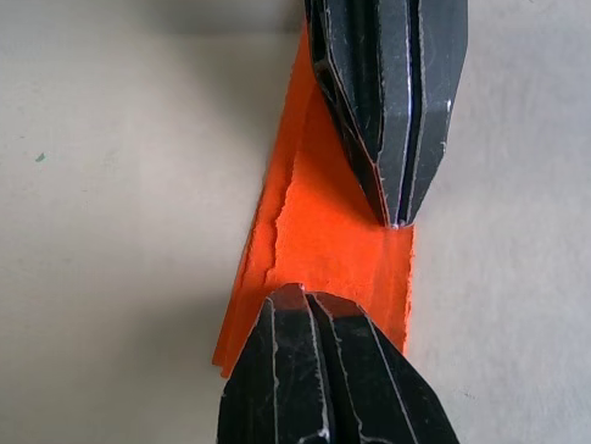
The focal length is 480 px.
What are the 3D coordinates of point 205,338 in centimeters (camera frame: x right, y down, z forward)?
(-2.1, 2.7, 11.0)

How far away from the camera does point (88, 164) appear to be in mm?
121

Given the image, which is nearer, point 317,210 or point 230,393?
point 230,393

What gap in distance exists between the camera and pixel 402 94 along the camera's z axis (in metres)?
0.10

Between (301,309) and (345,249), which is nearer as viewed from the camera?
(301,309)

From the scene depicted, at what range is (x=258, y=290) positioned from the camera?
11.2cm

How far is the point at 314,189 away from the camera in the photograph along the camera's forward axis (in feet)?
0.39

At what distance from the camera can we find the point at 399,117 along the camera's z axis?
105 mm

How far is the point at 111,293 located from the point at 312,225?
5.1 centimetres

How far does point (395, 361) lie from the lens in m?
0.07

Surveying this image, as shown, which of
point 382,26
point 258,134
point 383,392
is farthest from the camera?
point 258,134

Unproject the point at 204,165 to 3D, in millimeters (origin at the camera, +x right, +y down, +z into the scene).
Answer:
(-24, -15, 123)

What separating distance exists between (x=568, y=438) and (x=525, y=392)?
0.045 feet

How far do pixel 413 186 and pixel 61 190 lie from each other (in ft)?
0.28

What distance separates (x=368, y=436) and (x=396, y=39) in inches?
3.13

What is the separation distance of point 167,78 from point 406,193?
71 millimetres

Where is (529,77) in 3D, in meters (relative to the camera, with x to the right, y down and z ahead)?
(0.067, -0.041, 0.140)

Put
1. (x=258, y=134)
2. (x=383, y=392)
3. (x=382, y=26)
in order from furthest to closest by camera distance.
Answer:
(x=258, y=134), (x=382, y=26), (x=383, y=392)

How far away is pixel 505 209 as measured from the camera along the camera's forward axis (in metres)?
0.13

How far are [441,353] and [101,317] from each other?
0.265ft

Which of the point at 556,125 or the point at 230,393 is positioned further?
the point at 556,125

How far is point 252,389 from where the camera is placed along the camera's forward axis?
64 mm

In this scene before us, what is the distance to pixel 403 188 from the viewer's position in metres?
0.11
